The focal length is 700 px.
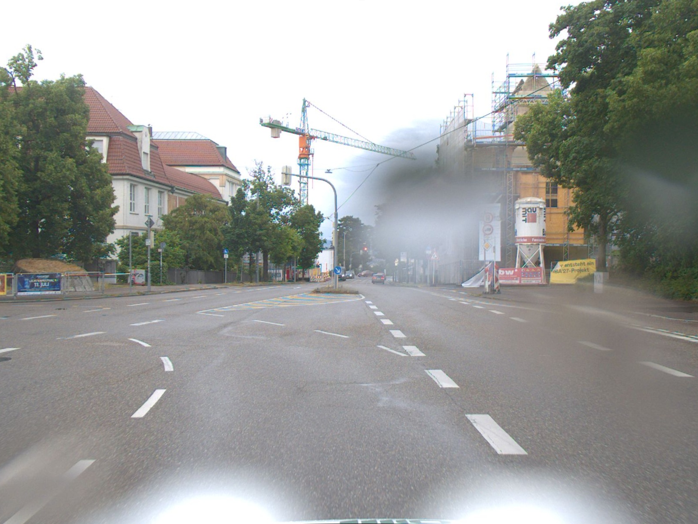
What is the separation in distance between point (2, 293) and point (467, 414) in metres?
27.4

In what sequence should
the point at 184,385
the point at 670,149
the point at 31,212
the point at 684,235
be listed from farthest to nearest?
the point at 31,212, the point at 684,235, the point at 670,149, the point at 184,385

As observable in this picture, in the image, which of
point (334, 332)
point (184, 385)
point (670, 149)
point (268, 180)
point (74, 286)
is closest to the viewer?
point (184, 385)

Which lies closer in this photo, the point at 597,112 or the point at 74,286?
the point at 597,112

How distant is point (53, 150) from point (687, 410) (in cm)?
4127

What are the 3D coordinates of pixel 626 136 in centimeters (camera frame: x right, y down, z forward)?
(950, -408, 2394)

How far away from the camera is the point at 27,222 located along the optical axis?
4134 cm

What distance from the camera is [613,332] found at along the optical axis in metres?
15.5

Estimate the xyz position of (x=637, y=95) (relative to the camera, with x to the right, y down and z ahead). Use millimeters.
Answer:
(9741, -5349, 23621)

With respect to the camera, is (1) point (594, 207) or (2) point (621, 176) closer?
(2) point (621, 176)

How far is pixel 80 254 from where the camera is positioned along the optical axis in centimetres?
4399

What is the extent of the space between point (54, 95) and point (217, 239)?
24.9m

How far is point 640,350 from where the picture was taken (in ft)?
41.0

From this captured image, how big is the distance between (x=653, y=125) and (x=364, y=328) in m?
13.7

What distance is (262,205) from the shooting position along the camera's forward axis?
75215 mm

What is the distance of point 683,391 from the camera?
8.63 metres

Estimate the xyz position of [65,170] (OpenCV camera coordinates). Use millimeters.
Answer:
(-16241, -5007, 40527)

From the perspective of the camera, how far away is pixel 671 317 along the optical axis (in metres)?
19.1

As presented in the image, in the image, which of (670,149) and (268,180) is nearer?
(670,149)

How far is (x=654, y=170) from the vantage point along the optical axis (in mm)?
22736

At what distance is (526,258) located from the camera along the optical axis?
55101 mm

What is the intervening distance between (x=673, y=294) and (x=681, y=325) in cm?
1179

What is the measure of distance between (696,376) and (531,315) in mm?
10720
